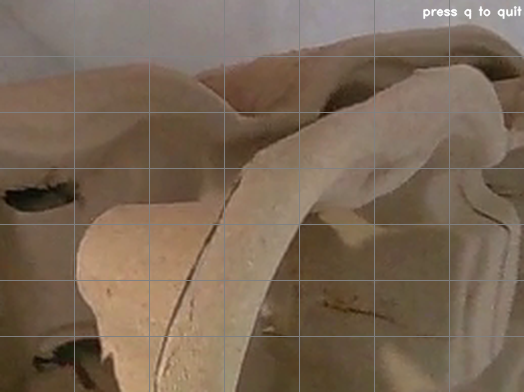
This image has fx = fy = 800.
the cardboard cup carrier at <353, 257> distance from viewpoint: 17.8 cm.
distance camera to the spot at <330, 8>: 39.6 cm.
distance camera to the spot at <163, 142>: 20.5 cm.
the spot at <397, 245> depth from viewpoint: 17.8 cm.
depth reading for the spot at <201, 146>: 20.7 cm.
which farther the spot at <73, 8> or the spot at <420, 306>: The spot at <73, 8>.
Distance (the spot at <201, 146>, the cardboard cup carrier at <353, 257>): 5.3 cm.
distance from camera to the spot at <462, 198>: 17.9 cm.
